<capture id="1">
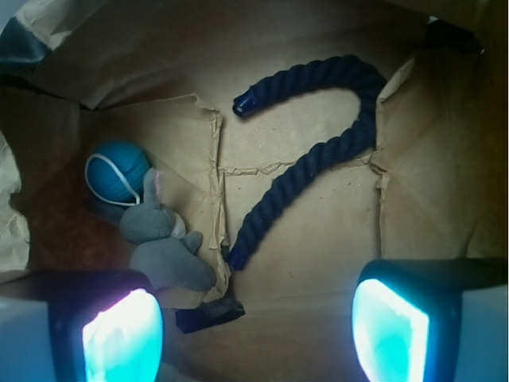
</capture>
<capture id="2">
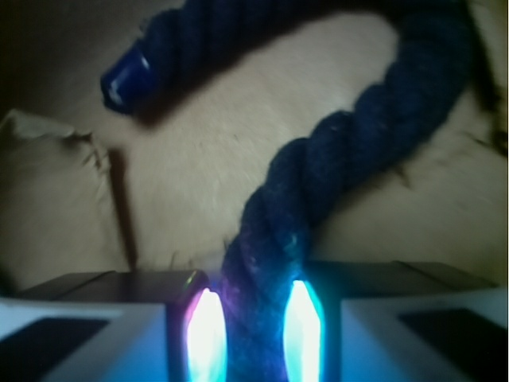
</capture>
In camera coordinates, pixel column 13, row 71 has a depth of 76 millimeters.
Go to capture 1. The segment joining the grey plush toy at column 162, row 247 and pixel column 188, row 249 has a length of 17 millimeters.
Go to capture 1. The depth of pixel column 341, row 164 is 171 millimeters.
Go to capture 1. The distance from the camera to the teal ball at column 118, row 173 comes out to 152 millimeters.
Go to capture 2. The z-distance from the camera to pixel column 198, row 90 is 76 millimeters.
